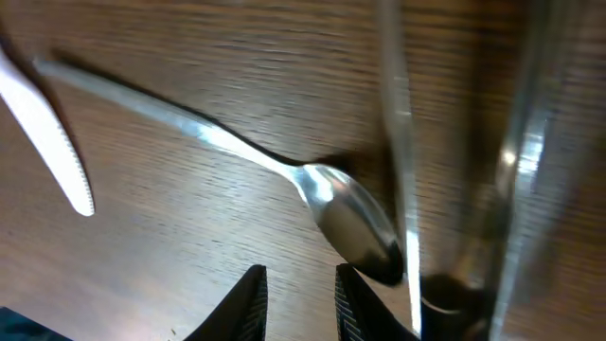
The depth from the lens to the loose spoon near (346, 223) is 0.10 m.
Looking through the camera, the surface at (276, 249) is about 0.12 m away.
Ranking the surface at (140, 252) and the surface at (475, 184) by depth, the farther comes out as the surface at (140, 252).
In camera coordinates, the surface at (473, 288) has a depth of 0.10 m.
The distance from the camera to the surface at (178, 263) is 0.16 m.
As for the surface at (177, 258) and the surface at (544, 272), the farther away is the surface at (177, 258).
